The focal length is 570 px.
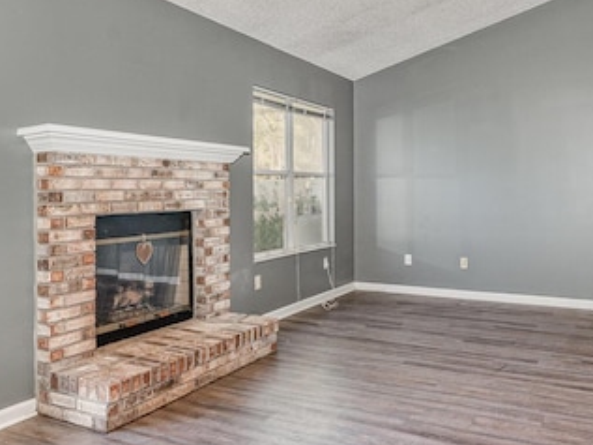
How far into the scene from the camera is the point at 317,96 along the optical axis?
5773 millimetres

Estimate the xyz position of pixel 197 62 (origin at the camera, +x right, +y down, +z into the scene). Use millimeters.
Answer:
(-731, -1188, 4142)

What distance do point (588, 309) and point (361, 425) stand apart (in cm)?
355

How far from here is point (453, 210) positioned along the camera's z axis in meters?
6.00

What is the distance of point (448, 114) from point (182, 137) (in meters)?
3.15

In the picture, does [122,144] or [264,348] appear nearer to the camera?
[122,144]

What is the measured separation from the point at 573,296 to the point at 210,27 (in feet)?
13.8

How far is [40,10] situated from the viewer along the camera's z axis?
9.81ft

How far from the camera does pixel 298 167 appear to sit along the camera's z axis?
5.67 meters

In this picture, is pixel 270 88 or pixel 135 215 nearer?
pixel 135 215

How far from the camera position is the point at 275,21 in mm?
4525

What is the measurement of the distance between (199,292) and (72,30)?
196 cm

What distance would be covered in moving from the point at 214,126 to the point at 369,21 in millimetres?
1786

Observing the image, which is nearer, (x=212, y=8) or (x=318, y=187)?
(x=212, y=8)

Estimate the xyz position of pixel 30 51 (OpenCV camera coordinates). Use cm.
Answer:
(-139, -90, 295)

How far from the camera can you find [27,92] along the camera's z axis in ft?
9.62

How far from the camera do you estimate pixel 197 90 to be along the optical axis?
415cm

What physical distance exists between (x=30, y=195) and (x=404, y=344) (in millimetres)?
2788

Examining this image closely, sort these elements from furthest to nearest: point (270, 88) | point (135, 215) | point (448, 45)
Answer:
point (448, 45) → point (270, 88) → point (135, 215)

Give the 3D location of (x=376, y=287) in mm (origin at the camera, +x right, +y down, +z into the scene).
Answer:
(926, 728, 6515)

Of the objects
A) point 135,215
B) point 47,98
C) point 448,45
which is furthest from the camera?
point 448,45

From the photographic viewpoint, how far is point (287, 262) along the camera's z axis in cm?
533

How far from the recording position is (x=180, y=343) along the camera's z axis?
3.48m
